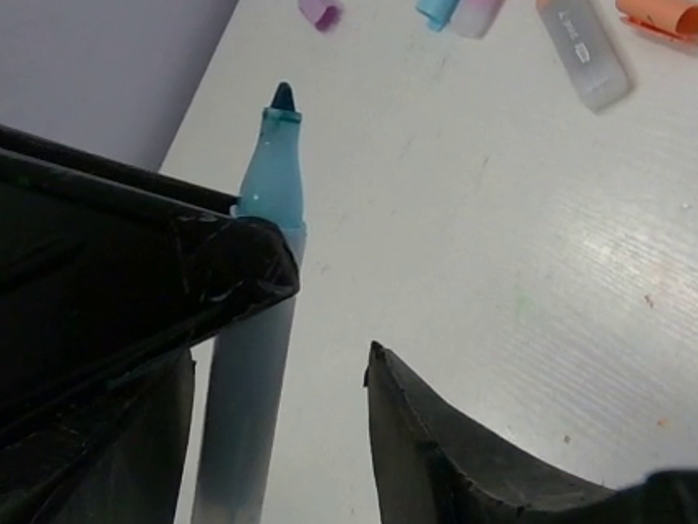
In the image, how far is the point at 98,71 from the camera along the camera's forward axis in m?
0.622

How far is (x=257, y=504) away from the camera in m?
0.128

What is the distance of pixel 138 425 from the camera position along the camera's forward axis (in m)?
0.098

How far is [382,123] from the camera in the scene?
460mm

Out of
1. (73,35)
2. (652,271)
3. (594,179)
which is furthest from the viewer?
(73,35)

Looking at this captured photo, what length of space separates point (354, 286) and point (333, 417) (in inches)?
3.45

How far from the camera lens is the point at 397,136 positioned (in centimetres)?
44.8

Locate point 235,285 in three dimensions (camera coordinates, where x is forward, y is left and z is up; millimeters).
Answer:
(109, 19, -4)

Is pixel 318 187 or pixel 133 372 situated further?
pixel 318 187

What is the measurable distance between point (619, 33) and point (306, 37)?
0.271 meters

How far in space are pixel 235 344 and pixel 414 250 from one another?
30.0 cm

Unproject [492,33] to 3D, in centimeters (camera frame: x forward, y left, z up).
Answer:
(41.4, -8.8, 14.2)

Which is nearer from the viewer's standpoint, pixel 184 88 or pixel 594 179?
pixel 594 179

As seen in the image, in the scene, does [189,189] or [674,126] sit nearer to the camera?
[189,189]

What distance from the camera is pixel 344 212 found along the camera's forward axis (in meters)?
0.464

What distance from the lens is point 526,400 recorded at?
33.7cm

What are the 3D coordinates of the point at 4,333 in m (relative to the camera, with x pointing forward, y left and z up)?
(0.101, 0.056, -0.011)

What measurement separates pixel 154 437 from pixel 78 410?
15mm

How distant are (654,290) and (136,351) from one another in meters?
0.270

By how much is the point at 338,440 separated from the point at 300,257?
1.039 feet

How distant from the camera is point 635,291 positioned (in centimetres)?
31.5

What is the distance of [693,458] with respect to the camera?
0.280m

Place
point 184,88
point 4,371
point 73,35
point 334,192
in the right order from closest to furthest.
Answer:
point 4,371, point 334,192, point 73,35, point 184,88
